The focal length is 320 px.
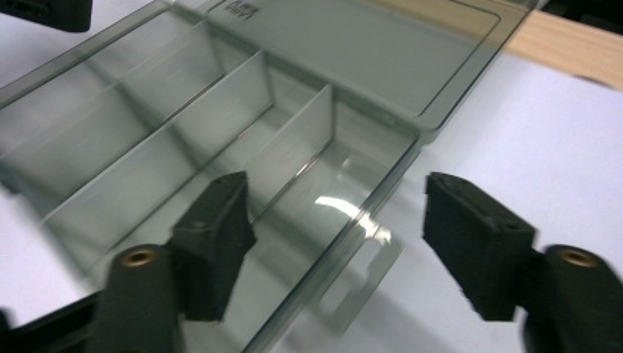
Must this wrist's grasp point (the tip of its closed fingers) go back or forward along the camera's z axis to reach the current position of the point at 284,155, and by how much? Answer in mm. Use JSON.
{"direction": "forward", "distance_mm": 41}

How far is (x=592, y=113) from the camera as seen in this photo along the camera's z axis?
0.18 m

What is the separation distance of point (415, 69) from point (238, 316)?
186 mm

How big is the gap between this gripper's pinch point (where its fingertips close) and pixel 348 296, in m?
0.04

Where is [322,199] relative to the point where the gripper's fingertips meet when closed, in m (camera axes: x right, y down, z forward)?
(-0.003, 0.006, 0.057)

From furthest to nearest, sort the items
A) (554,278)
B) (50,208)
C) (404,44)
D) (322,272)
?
(404,44)
(50,208)
(322,272)
(554,278)

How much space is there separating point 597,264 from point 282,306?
83 millimetres

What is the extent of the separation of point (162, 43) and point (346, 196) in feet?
0.56

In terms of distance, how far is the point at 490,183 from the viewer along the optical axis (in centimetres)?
16.8

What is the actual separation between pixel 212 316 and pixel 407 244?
0.362 feet

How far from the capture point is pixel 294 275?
0.15 metres

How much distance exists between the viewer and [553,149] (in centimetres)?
17.6

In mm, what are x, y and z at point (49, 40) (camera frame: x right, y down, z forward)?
(-221, -114, 268)

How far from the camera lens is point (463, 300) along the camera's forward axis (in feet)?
0.46

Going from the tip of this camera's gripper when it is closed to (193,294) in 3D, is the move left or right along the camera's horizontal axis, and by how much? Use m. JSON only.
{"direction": "left", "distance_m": 0.034}

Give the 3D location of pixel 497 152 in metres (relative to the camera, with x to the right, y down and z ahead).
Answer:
(0.104, -0.013, 0.178)

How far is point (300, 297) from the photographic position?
0.11m

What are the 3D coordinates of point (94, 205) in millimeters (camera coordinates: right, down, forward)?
(-96, 13, 141)

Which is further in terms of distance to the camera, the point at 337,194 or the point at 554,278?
the point at 337,194

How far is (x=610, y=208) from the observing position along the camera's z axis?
0.512ft

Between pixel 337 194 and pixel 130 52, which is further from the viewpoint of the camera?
pixel 130 52

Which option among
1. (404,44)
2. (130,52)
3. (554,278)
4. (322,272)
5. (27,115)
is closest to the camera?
(554,278)

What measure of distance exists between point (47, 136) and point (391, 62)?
0.21m

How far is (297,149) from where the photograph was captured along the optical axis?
16.1 centimetres

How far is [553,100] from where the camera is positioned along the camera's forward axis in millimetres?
192

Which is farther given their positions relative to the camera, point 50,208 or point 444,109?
point 444,109

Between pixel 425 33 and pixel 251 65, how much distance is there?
0.14 metres
